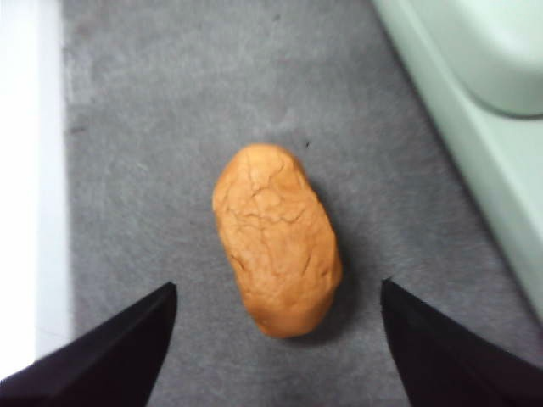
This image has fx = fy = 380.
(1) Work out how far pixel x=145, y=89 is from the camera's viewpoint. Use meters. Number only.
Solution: 0.251
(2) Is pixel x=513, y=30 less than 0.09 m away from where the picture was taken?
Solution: no
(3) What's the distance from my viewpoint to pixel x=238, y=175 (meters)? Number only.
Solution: 0.170
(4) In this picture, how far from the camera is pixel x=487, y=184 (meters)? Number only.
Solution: 0.169
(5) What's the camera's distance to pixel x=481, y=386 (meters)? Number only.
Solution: 0.071
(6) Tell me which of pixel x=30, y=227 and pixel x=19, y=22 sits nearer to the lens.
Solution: pixel x=30, y=227
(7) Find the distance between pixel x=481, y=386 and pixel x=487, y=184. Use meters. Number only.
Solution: 0.120
